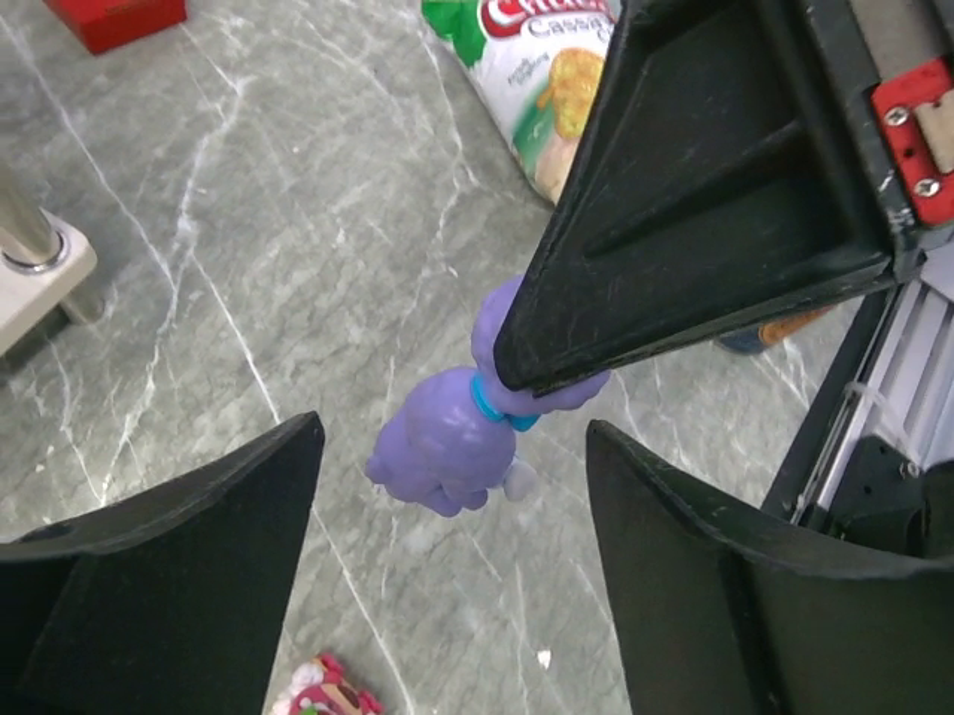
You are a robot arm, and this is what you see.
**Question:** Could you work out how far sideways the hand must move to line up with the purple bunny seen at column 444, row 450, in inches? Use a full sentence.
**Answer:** Compared with the fingertips, the purple bunny seen at column 444, row 450 sits off to the side by 0.1 inches to the left.

